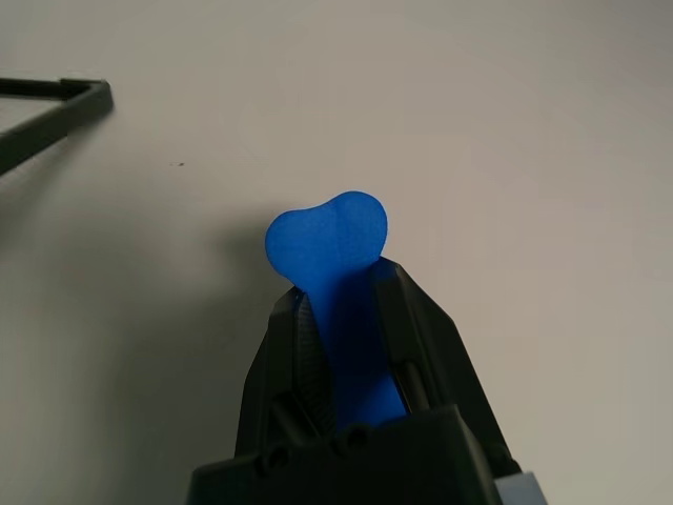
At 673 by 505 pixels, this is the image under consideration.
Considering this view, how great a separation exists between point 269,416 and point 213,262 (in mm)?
108

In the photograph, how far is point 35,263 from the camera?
0.17m

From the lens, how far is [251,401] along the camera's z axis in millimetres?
96

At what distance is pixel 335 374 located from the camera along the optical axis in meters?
0.13

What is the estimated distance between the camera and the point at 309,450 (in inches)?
2.75

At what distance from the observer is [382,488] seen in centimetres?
6.2

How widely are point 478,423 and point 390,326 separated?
2.8 centimetres

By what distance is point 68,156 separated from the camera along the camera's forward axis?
7.26 inches

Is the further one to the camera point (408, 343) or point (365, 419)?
point (365, 419)

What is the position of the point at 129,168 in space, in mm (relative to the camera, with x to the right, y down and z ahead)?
(-92, -38, 188)

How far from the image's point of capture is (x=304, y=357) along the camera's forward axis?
109 mm

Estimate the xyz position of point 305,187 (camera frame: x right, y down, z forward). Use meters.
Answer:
(-0.012, -0.031, 0.201)

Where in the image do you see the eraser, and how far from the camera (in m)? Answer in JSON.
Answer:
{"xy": [334, 254], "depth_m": 0.124}

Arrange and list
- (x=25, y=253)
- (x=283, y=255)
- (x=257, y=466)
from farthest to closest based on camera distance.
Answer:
(x=25, y=253) > (x=283, y=255) > (x=257, y=466)

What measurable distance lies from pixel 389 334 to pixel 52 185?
0.17 meters

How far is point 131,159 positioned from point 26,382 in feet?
0.34

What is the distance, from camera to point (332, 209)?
12.8 cm

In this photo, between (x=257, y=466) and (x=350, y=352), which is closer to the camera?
(x=257, y=466)
